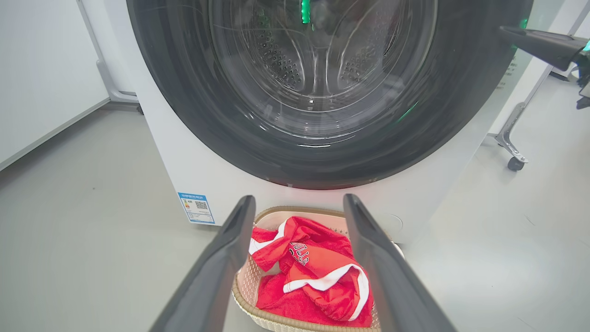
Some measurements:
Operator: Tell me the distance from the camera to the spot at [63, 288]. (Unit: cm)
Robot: ~34.9 cm
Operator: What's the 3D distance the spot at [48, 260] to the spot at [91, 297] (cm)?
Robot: ~11.6 cm
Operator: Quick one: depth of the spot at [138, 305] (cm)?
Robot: ~35.9 cm
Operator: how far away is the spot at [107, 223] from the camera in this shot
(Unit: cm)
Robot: ~44.9 cm
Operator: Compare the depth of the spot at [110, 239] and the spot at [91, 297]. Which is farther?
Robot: The spot at [110, 239]
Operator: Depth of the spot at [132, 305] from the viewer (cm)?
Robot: ~35.6 cm
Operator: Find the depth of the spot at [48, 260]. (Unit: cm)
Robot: ~37.3 cm
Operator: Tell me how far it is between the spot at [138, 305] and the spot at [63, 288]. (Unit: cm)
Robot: ~12.9 cm
